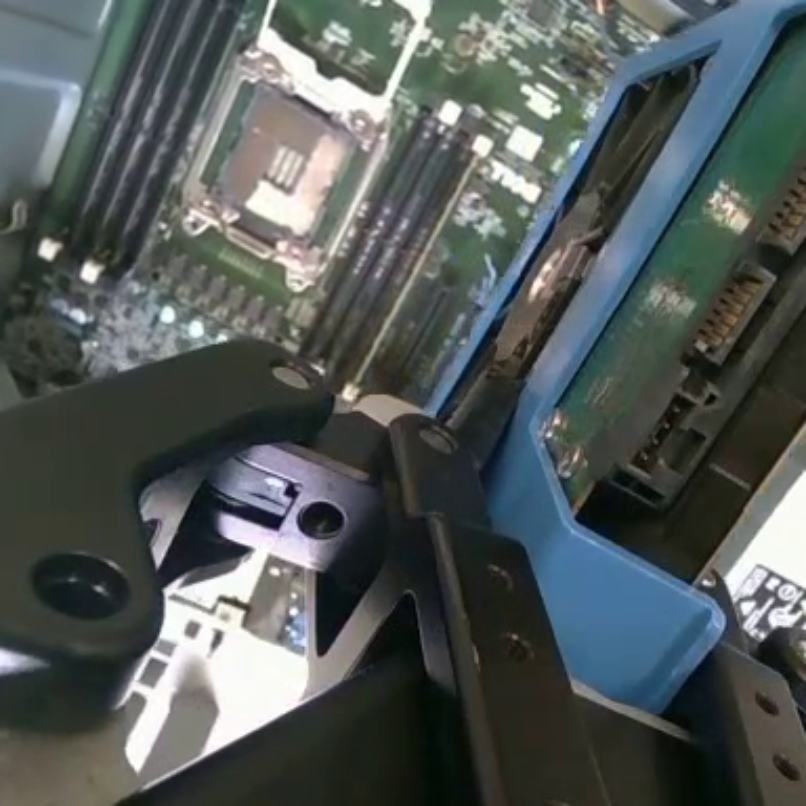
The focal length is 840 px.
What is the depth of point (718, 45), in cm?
14.1
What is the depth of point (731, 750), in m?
0.092
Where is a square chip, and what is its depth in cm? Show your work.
Pixel: (284, 164)
Endpoints: (250, 231), (309, 108)
Size in the image = √((309 − 250)² + (231 − 108)²) = 136 px
Physical size ≈ 6.7 cm
Depth = focal length × physical size / size in the image = 840 × 6.7 / 136 = 41.4 cm
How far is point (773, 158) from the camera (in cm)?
11.6
